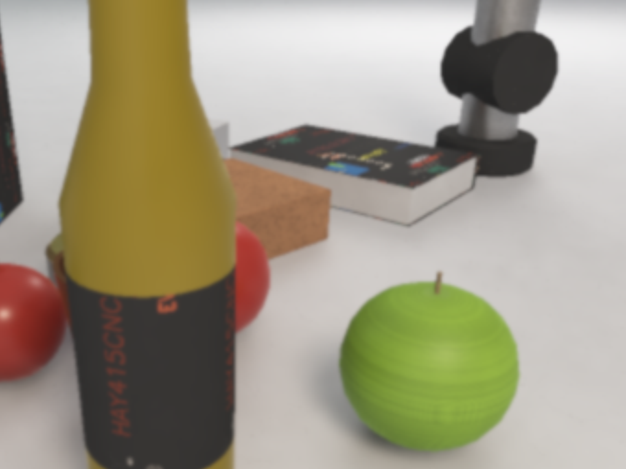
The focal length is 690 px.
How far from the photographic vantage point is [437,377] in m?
0.292

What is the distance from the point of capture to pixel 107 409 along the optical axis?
0.232 meters

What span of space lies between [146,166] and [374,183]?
0.427 meters

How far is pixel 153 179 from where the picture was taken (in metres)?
0.205

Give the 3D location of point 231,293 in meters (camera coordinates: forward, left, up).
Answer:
(0.238, 0.028, -0.020)

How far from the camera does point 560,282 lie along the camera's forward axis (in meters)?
0.519

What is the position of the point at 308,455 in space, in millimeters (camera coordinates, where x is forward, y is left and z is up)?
(321, 2, -104)

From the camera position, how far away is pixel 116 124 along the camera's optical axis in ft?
0.669

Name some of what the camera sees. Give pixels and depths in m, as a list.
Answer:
- book (367, 170): 0.642 m

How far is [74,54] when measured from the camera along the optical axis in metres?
1.551

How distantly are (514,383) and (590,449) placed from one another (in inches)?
2.57

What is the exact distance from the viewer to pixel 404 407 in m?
0.297

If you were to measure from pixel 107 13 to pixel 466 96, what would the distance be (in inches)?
24.16

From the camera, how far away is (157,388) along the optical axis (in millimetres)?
226
